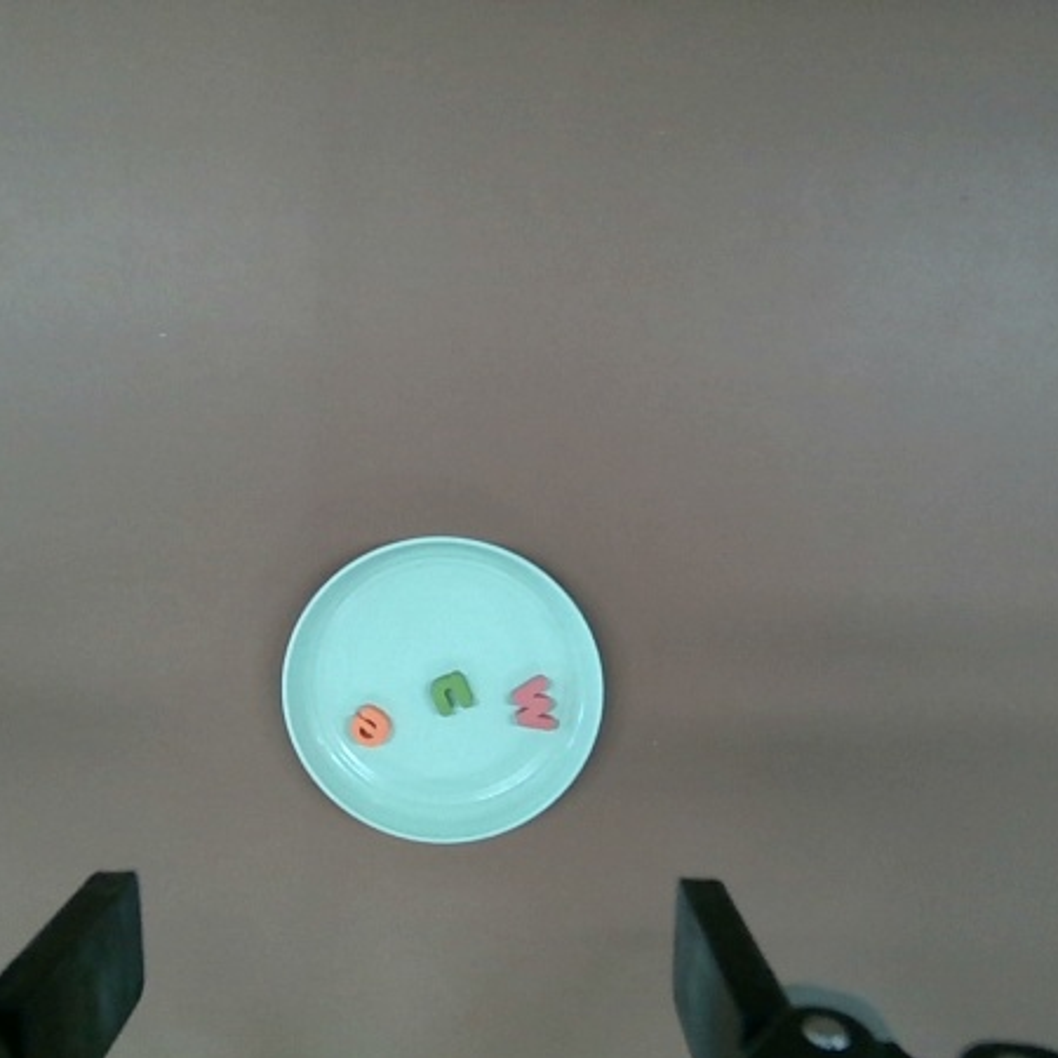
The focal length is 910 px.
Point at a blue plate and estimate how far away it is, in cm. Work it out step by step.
Position in the image: (419, 612)
Endpoints: (283, 691), (603, 691)
Apparent span = 603 − 283 = 320 px
True span ≈ 19.8 cm
Depth = focal length × true span / apparent span = 910 × 19.8 / 320 = 56.3 cm
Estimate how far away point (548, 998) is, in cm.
62.7
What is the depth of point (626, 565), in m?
0.57
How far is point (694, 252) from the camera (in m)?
0.53
